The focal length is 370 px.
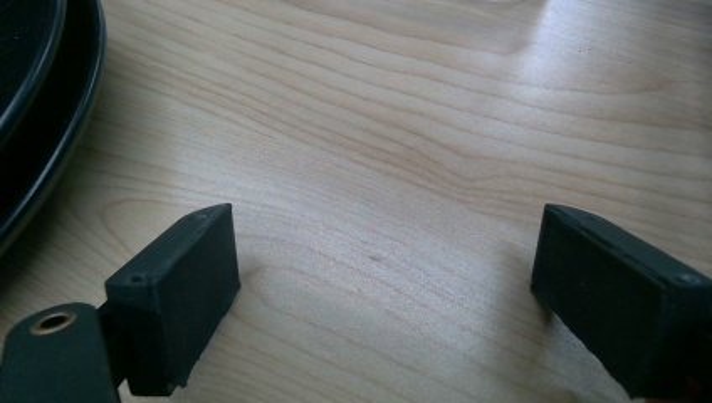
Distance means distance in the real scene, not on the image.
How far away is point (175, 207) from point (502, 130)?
0.360ft

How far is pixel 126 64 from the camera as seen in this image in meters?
0.141

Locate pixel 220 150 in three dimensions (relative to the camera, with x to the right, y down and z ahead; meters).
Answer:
(-0.045, -0.017, 0.121)

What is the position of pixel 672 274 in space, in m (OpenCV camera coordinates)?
(0.051, 0.012, 0.058)

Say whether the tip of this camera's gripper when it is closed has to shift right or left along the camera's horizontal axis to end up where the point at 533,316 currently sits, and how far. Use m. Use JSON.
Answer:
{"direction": "right", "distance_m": 0.038}

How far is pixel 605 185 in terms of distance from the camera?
11.4 centimetres

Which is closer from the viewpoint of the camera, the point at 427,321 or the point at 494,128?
the point at 427,321

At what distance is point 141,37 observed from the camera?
0.149m

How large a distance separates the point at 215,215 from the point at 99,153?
0.071 metres

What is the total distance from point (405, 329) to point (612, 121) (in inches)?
4.07

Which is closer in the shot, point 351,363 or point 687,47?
point 351,363

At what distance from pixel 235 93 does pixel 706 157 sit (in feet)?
0.530

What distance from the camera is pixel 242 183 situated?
115mm

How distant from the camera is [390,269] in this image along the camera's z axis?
0.102 metres

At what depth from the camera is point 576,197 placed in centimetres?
11.2

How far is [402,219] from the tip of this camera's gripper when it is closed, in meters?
0.006

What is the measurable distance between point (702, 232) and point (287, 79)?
0.142m

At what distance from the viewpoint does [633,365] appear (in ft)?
0.204

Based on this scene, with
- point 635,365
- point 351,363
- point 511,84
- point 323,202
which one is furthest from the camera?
point 511,84

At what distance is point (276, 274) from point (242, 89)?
73 millimetres

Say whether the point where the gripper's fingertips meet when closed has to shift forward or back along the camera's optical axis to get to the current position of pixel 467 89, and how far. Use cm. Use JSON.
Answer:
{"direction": "forward", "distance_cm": 2.2}

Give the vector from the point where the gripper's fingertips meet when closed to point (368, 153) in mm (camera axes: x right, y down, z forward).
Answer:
(-4, -22, 8)

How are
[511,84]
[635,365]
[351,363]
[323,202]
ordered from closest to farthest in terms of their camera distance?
1. [635,365]
2. [351,363]
3. [323,202]
4. [511,84]

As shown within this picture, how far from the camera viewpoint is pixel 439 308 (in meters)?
0.097

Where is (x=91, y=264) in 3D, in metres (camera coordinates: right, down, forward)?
(-0.075, 0.018, 0.103)

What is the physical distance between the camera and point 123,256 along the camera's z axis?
0.340 ft

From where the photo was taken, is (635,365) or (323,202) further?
(323,202)
